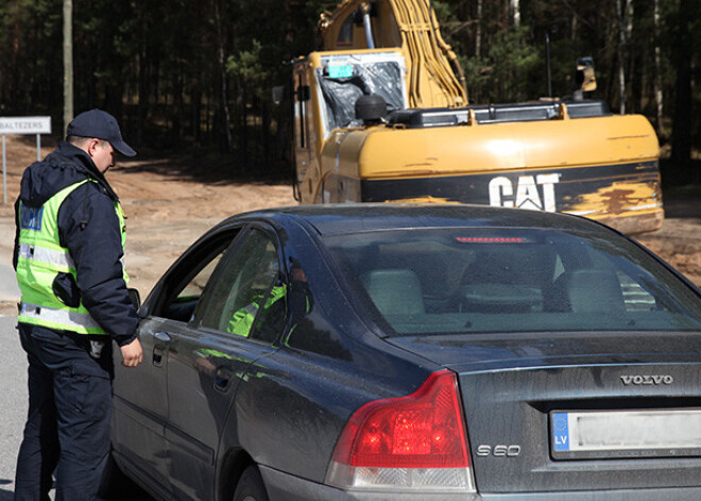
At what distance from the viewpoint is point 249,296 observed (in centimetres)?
409

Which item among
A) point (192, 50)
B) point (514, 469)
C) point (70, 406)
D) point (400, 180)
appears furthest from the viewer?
point (192, 50)

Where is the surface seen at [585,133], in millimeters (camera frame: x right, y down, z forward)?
(2245, -1115, 10203)

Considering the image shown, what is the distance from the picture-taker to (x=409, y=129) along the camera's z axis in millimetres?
10133

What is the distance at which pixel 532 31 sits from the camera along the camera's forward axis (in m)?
45.9

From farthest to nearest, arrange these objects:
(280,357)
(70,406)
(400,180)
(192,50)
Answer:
(192,50) → (400,180) → (70,406) → (280,357)

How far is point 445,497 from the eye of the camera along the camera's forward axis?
112 inches

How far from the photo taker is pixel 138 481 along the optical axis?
483cm

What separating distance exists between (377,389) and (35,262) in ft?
6.53

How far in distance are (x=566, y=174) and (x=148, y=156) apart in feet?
167

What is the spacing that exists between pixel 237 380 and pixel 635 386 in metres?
1.38

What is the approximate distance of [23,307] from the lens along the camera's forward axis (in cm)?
448

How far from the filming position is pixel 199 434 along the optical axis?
391cm

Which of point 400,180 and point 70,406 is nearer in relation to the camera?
point 70,406

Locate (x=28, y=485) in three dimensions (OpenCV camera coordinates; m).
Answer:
(-1.39, 1.01, 4.61)

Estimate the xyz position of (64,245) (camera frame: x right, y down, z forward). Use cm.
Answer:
(-116, -2, 434)

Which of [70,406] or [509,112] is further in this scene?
[509,112]

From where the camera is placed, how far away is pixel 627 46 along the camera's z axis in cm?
4044

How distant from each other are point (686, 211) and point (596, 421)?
83.1 ft

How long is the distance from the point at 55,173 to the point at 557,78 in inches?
1435

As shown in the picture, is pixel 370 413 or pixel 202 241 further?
pixel 202 241

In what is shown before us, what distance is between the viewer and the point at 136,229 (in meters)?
24.7

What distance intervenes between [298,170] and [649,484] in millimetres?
11179
